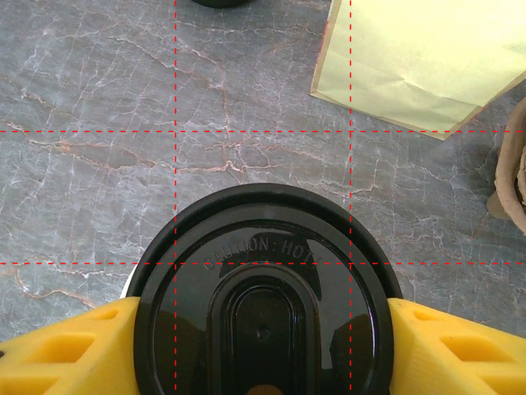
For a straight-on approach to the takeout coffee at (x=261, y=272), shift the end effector 0.2 centimetres to the left and 1.7 centimetres up.
